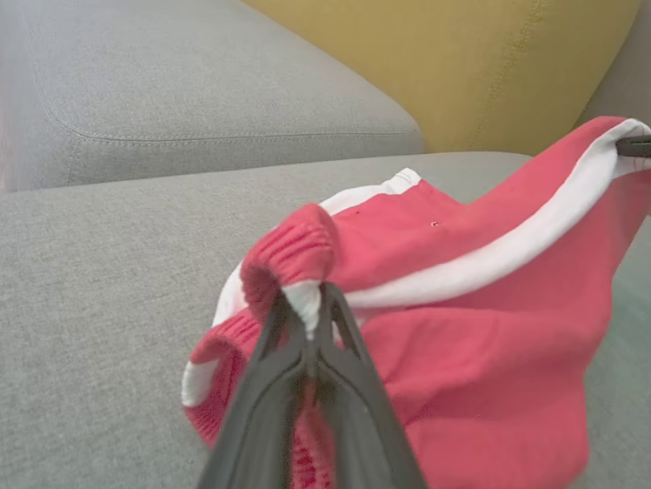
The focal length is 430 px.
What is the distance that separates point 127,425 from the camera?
15.6 cm

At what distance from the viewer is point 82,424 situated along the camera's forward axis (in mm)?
152

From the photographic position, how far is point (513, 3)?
24.79 inches

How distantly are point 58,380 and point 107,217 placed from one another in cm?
12.3

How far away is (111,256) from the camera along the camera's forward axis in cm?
23.0

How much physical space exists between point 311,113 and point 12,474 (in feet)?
1.713

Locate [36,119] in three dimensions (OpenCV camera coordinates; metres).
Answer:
(-0.324, -0.141, 0.463)

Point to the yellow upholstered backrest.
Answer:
[429,25]

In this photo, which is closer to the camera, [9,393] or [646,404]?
[9,393]

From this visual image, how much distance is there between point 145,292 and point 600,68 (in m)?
0.852

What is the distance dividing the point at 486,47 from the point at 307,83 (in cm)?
28.3

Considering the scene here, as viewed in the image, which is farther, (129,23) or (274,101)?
(129,23)

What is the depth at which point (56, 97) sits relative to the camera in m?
0.467

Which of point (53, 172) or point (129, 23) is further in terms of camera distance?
point (129, 23)

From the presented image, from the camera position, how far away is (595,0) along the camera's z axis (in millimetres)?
642

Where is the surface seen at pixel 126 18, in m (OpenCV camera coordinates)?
(-0.313, -0.355, 0.660)

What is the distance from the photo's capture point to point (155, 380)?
17.4 centimetres

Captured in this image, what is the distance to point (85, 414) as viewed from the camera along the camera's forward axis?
0.156 m
